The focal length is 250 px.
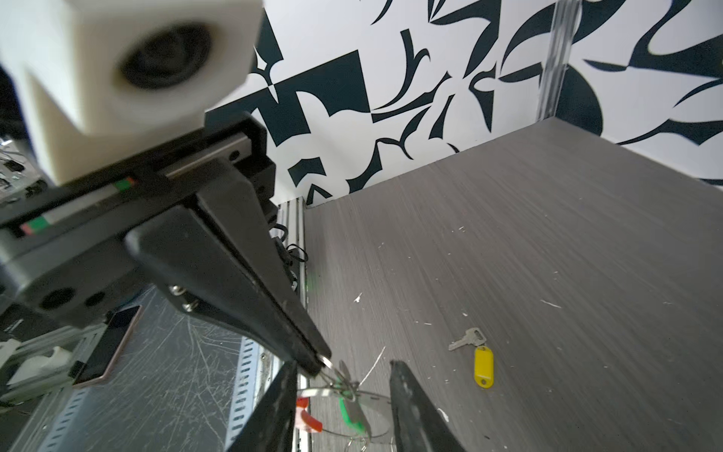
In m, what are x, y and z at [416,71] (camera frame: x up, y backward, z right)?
(0.363, -0.622, 0.176)

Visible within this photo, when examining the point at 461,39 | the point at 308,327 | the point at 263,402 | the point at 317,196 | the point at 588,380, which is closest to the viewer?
the point at 263,402

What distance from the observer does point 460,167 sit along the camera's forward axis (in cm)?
64.3

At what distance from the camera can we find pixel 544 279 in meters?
0.39

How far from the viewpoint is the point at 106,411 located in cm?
45.4

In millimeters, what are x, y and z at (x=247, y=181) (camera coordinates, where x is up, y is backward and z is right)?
(19, -107, -41)

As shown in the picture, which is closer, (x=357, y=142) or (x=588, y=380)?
(x=588, y=380)

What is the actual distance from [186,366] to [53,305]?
491 mm

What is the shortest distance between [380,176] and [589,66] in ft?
1.75

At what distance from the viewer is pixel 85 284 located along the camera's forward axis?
0.279 feet

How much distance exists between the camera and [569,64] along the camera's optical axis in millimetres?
623

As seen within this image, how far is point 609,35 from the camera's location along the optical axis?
0.53m

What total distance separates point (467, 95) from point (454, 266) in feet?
1.55

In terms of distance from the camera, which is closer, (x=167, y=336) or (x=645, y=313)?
(x=645, y=313)

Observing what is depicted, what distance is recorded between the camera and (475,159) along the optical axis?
2.135 feet

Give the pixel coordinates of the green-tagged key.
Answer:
(347, 409)

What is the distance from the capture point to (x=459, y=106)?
68.6 cm

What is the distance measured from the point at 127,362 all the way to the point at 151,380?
0.10 meters

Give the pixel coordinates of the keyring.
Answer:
(316, 390)
